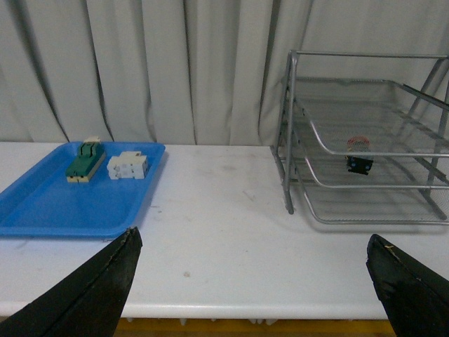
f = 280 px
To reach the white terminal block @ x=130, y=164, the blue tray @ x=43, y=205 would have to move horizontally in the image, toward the right.
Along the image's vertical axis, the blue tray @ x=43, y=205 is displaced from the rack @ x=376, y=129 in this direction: down.
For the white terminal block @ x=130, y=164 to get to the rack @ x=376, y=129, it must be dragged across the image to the right.
